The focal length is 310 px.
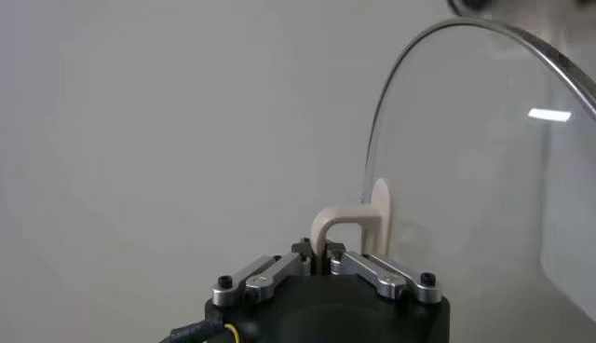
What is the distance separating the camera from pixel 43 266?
780 millimetres

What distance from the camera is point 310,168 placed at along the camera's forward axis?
60.1 centimetres

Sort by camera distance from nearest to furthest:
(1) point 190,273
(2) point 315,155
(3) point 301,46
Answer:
(3) point 301,46 < (2) point 315,155 < (1) point 190,273

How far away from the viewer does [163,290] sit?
2.378 ft

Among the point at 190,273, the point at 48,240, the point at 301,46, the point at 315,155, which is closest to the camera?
the point at 301,46

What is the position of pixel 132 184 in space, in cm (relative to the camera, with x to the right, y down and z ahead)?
(-36.7, 1.7, 67.8)

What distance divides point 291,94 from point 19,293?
90.1 centimetres

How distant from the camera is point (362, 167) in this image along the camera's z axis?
22.96 inches

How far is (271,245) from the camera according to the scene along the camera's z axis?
26.01 inches

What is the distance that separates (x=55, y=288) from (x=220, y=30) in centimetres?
77.6

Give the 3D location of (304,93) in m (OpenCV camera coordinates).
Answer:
(0.013, -0.152, 0.566)

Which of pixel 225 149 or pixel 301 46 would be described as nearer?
pixel 301 46

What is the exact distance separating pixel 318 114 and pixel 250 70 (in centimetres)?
15.1

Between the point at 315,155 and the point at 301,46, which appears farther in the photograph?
the point at 315,155

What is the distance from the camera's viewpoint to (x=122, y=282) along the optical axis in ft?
2.452

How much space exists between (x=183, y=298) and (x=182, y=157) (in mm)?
342

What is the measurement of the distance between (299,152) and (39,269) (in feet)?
2.463

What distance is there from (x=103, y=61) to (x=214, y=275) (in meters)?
0.510

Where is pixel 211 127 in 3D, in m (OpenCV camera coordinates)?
(-0.173, -0.099, 0.616)

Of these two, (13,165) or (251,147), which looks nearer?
(251,147)

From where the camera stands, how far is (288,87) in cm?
56.9

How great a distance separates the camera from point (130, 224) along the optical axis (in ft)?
2.308

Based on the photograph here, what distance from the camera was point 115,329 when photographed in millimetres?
789
